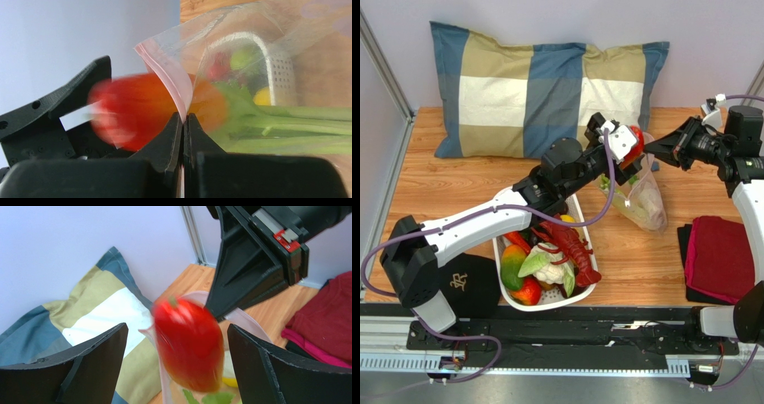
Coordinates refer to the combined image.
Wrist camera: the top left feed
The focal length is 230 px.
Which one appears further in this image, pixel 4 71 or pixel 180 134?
pixel 4 71

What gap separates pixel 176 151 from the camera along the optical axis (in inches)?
3.28

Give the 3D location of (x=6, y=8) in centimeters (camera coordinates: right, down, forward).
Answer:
(-51.8, -27.6, 69.2)

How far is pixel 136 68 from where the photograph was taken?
89.8 centimetres

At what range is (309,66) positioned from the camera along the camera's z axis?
11.22 inches

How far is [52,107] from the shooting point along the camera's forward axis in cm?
19.7

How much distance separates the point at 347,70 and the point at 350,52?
1.00 inches

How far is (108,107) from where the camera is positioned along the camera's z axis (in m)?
0.151

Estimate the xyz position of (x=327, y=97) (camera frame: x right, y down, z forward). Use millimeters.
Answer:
(192, -2, 281)

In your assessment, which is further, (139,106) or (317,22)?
(317,22)

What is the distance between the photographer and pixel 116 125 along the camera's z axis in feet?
0.497

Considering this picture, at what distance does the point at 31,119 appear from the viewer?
7.99 inches

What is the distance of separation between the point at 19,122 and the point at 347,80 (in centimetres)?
37.0

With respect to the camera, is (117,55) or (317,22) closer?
(317,22)

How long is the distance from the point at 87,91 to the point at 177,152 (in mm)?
144

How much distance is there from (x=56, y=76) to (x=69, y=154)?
26.94 inches

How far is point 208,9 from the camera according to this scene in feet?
2.207
